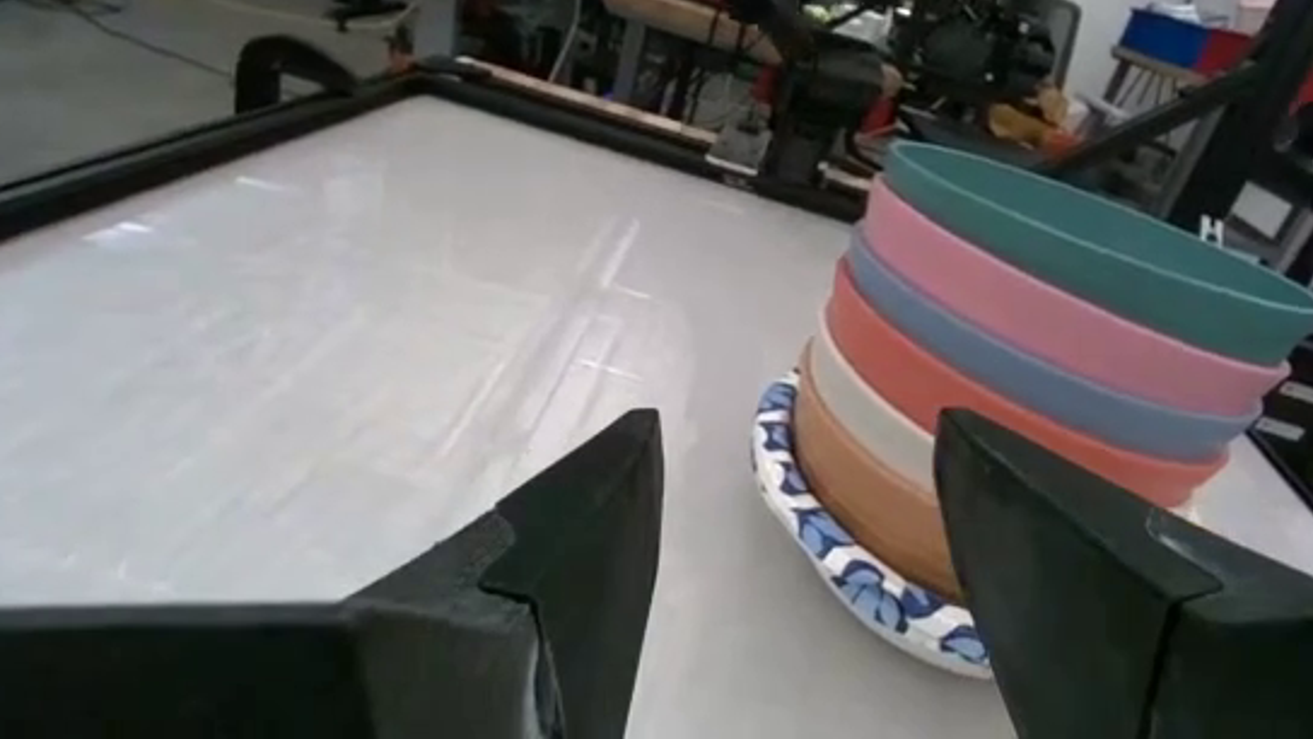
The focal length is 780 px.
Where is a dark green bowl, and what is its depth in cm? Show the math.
Pixel: (1241, 324)
Endpoints: (889, 161), (1300, 337)
Size in the image = √((1300 − 889)² + (337 − 161)²) = 447 px
Real size ≈ 13.2 cm
Depth = focal length × real size ÷ size in the image = 780 × 13.2 ÷ 447 = 23.0 cm
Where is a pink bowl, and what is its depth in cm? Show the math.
Pixel: (1096, 344)
Endpoints: (866, 226), (1255, 403)
Size in the image = √((1255 − 866)² + (403 − 226)²) = 427 px
Real size ≈ 12.9 cm
Depth = focal length × real size ÷ size in the image = 780 × 12.9 ÷ 427 = 23.6 cm
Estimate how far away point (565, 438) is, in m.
0.358
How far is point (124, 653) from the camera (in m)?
0.035
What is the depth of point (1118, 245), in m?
0.336
